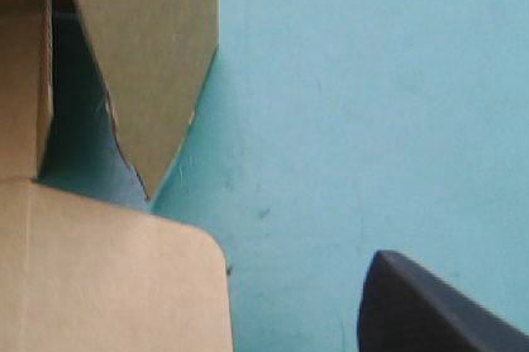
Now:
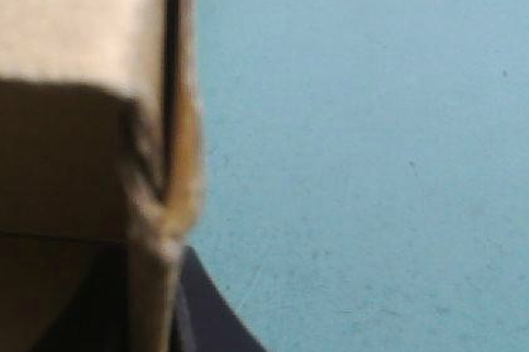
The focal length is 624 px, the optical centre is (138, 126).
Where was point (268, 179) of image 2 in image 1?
out of view
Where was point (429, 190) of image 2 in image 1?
out of view
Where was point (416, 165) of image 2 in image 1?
out of view
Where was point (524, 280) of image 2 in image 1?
out of view
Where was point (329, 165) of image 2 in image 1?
out of view
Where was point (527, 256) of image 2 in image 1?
out of view
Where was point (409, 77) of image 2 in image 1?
out of view
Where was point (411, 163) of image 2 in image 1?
out of view
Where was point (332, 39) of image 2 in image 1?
out of view
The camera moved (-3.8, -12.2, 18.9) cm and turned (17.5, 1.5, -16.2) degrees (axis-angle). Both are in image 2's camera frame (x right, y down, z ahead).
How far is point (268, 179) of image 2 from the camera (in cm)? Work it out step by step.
Match in image 1: out of view, so can't triangulate
Depth ≈ 28.1 cm
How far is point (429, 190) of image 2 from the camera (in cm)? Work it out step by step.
Match in image 1: out of view, so can't triangulate
Depth ≈ 28.2 cm
